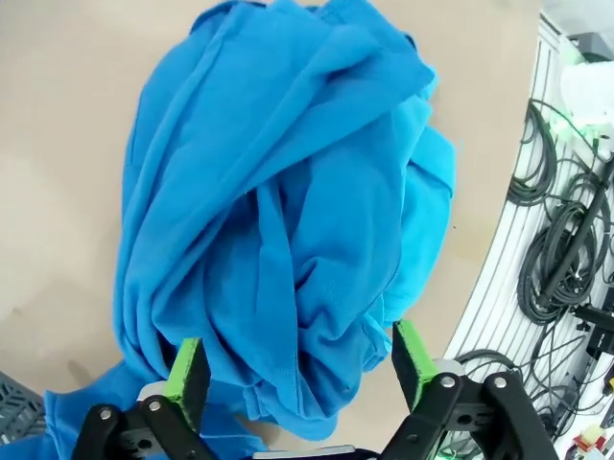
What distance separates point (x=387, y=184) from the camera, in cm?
19.3 centimetres
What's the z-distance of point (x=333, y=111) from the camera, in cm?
18.1 centimetres
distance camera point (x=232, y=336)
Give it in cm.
17.2 centimetres
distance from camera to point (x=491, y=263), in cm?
50.0 centimetres
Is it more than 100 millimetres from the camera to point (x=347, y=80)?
yes
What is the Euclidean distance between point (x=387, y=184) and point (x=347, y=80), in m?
0.065 metres
